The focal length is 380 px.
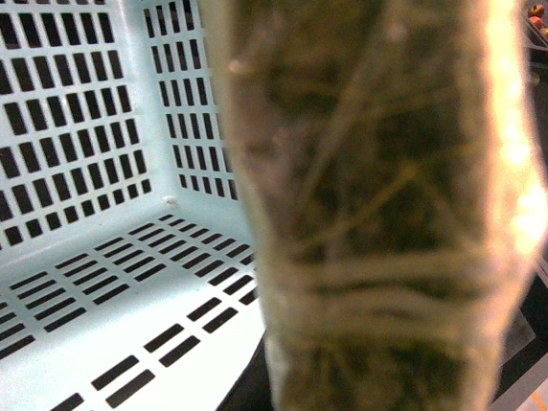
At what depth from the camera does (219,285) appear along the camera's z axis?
0.833ft

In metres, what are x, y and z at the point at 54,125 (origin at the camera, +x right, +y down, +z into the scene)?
(-0.153, -0.055, 0.266)

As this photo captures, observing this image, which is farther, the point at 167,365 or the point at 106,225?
the point at 106,225

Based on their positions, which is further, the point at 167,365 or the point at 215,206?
the point at 215,206

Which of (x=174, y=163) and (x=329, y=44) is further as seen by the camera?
(x=174, y=163)

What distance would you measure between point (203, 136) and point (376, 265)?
0.731 ft

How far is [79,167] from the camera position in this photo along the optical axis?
0.28 meters

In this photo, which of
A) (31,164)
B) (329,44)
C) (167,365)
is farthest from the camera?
(31,164)

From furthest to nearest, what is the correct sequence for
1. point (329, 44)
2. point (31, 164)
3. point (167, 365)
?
point (31, 164) > point (167, 365) > point (329, 44)

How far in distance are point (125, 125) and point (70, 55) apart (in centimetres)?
6.2

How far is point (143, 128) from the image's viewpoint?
0.31 m

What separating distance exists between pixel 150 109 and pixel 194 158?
0.05 m

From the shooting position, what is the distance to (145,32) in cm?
28.8

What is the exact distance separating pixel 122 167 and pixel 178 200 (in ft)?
0.18

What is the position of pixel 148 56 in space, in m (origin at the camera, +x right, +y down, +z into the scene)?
(-0.097, -0.115, 0.294)

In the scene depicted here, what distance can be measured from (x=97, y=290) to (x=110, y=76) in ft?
0.51

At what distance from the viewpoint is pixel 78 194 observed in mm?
291

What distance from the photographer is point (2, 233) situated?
257mm

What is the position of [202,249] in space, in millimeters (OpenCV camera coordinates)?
(-54, 33, 290)

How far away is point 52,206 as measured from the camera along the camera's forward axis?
277 mm

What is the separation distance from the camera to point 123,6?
28.2 centimetres

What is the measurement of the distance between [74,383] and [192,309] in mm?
71

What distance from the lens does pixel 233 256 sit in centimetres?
28.1
